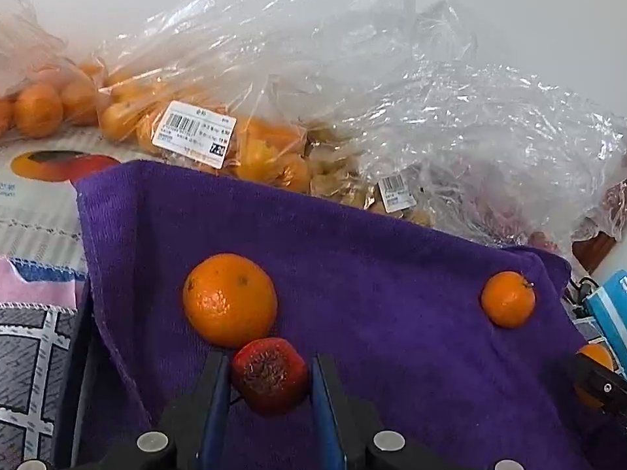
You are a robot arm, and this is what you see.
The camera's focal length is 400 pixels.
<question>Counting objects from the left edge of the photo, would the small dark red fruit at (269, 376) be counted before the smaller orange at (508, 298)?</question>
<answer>Yes</answer>
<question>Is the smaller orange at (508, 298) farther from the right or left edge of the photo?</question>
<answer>Left</answer>
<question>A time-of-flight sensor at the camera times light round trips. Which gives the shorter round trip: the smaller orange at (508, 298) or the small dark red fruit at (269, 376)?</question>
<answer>The small dark red fruit</answer>
